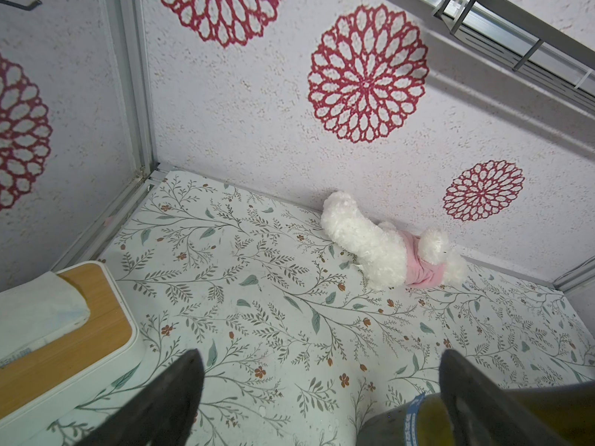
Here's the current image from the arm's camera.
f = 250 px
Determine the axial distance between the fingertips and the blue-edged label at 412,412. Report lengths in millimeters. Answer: 78 mm
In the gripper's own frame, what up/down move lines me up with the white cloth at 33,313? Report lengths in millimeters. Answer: Down: 100 mm
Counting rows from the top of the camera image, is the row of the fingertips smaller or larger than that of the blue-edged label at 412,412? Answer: Smaller
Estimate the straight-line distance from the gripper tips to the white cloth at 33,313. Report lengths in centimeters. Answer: 32.6 cm
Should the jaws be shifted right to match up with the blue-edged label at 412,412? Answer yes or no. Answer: Yes
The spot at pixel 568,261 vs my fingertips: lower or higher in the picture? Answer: Higher
